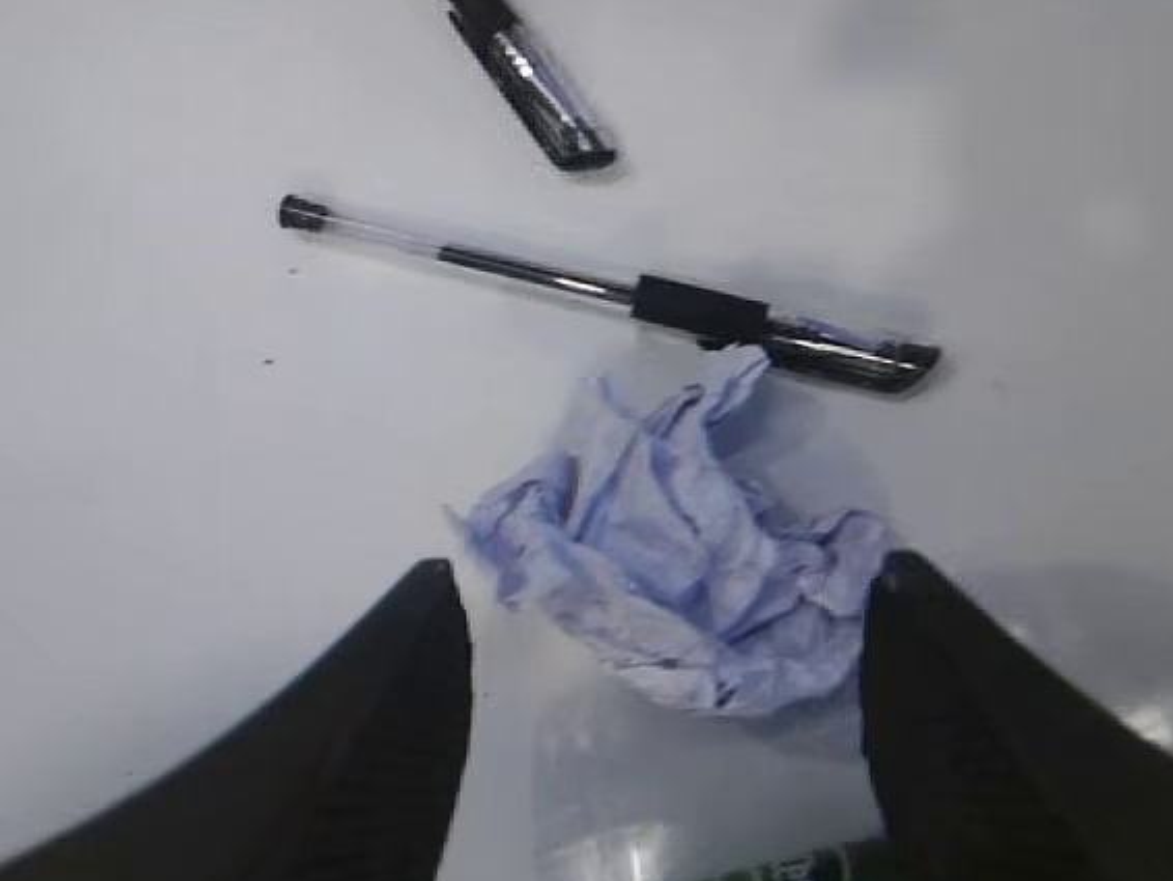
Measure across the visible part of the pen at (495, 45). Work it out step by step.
Real size ≈ 1.3 cm
Endpoints: (477, 59), (522, 25)
Size in pixels = √((522 − 477)² + (59 − 25)²) = 56 px
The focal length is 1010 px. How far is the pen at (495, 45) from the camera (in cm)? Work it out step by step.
Distance from the camera = focal length × real size / size in pixels = 1010 × 1.3 / 56 = 23.4 cm
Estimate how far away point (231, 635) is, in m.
0.229
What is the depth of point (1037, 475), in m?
0.225
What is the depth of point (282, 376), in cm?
23.5
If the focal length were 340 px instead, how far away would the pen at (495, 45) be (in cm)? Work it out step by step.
Distance from the camera = focal length × real size / size in pixels = 340 × 1.3 / 56 = 7.9 cm
